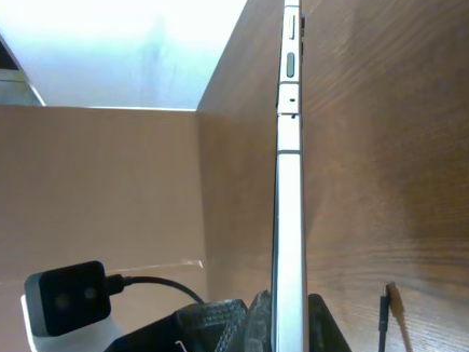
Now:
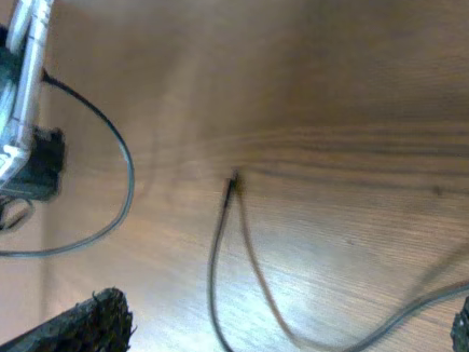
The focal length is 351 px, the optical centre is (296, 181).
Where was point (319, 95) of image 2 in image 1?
out of view
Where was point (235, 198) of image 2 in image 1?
[392, 318]
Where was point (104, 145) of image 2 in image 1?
[252, 243]
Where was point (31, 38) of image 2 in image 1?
moved
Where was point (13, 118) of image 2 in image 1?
moved
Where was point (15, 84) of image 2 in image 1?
moved
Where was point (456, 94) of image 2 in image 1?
out of view
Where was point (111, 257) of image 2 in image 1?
out of view
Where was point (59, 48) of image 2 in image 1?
[208, 155]
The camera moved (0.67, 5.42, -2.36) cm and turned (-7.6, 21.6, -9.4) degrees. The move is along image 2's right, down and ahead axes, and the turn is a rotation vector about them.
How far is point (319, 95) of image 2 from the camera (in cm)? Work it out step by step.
Match in image 1: out of view, so can't triangulate
Depth by eye: about 24.2 cm
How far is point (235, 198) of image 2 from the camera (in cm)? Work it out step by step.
Match in image 1: (392, 318)
Lens distortion: small
Corrected for the turn = (392, 318) rotated by (7.6, -21.6, 9.4) degrees = (238, 267)
Disparity in y = 267 - 198 = 69 px
Pixels from centre = 267 - 181 = 86 px
Depth = (focal length * move down - pixels from centre * move ahead) / disparity = (351 * 5.42 - 86 * (-2.36)) / 69 = (1902.42 - (-202.96)) / 69 = 2105.38 / 69 = 30.5 cm
